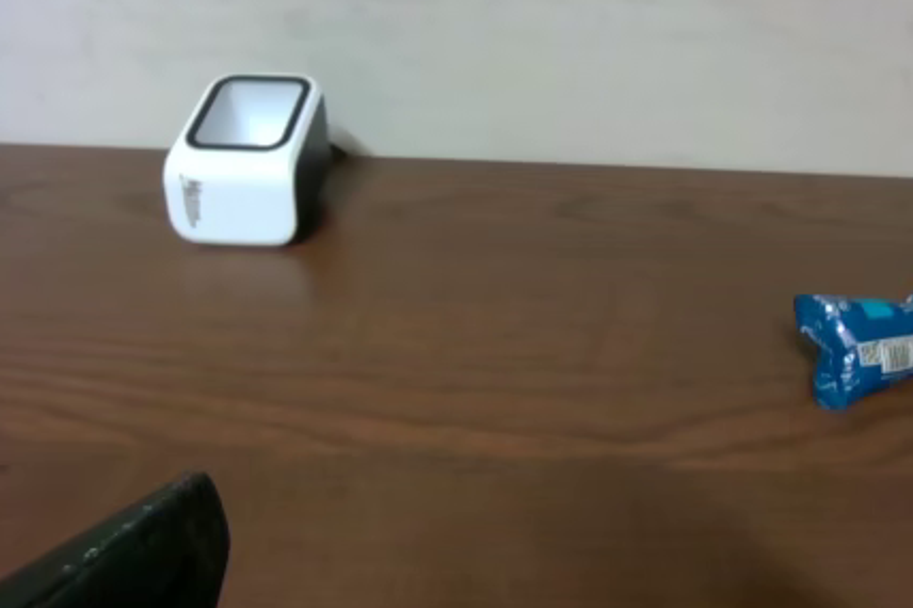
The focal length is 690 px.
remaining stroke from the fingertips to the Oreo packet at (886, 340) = 240 mm
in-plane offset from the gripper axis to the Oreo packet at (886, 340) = 173 mm to the right; 113 mm down
